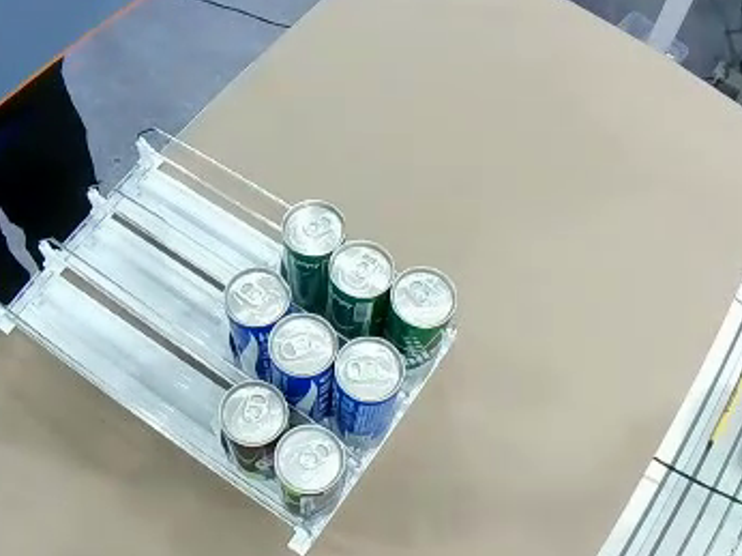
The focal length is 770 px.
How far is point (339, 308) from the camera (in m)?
0.613
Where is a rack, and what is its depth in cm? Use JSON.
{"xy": [123, 305], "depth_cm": 73.3}
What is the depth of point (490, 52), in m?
0.853
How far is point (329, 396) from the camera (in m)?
0.629
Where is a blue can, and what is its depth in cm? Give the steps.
Position in the image: (369, 370)
Opposite edges: (335, 392), (399, 392)
Size in the image = 399 - 335 = 64 px
Actual size ~ 4.7 cm
Depth = focal length * actual size / size in the image = 770 * 4.7 / 64 = 56.5 cm
